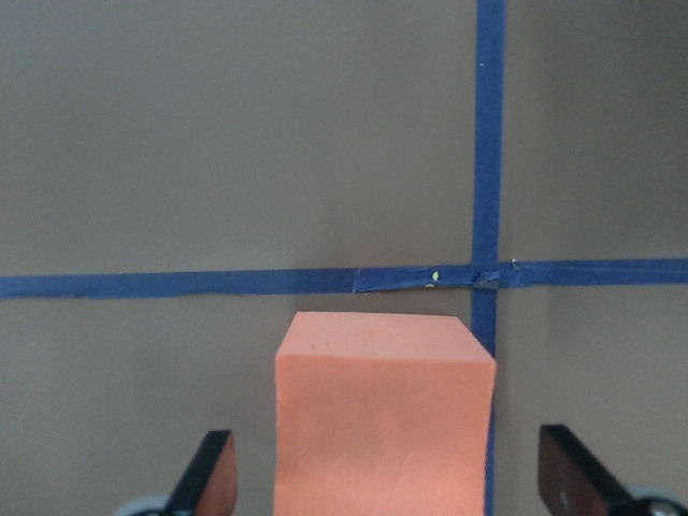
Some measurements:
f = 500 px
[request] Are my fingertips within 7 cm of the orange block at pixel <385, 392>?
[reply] yes
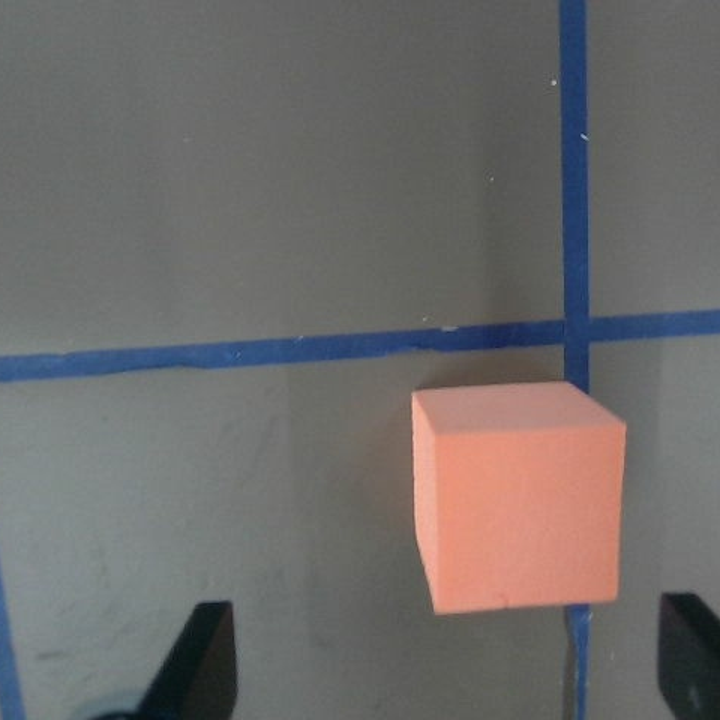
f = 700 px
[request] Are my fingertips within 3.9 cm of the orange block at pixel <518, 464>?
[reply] no
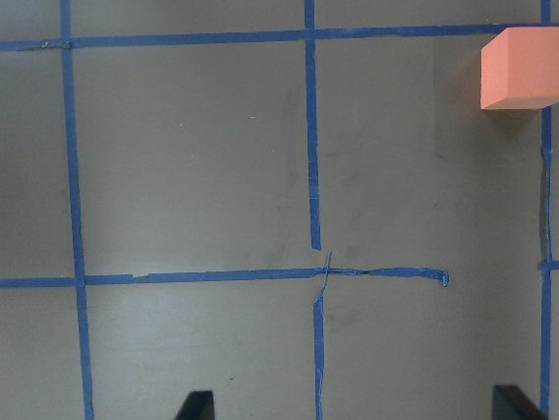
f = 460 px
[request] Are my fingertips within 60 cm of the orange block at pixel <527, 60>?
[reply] yes
